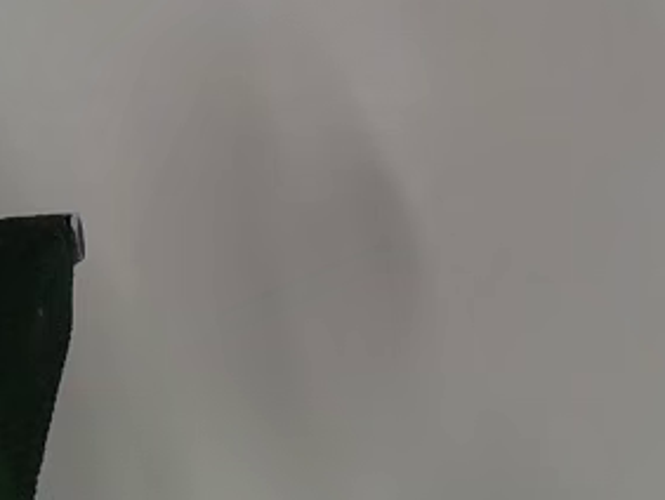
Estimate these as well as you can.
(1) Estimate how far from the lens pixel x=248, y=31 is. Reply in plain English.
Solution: Estimated at 17.6 cm.
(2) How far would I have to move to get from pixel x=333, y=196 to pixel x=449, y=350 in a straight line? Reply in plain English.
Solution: Looks like 3.4 cm.
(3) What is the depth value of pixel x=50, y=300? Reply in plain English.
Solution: Around 9.4 cm.
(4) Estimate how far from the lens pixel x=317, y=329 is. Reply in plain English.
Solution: Looks like 15.6 cm.
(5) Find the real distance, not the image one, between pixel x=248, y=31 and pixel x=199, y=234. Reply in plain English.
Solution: Looks like 4.3 cm.
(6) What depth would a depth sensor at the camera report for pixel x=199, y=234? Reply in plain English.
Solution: 15.8 cm or so.
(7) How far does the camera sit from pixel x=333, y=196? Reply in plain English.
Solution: Estimated at 16.6 cm.
